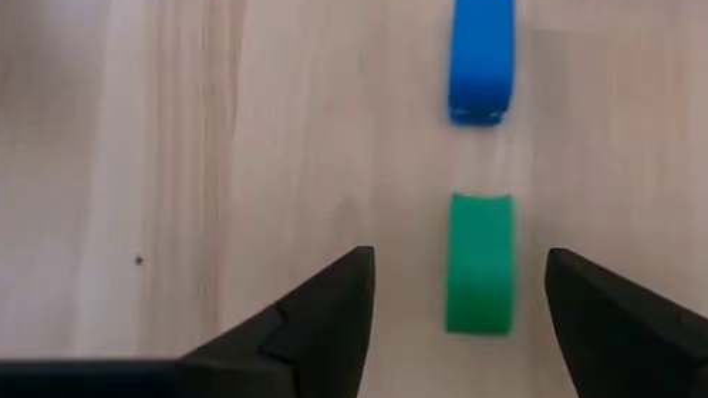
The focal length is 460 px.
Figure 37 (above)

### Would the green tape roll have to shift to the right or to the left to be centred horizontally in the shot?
left

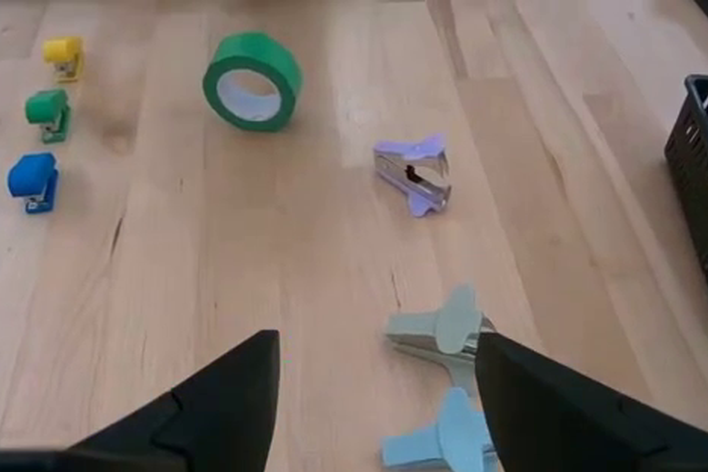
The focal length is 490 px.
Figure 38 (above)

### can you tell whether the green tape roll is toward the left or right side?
left

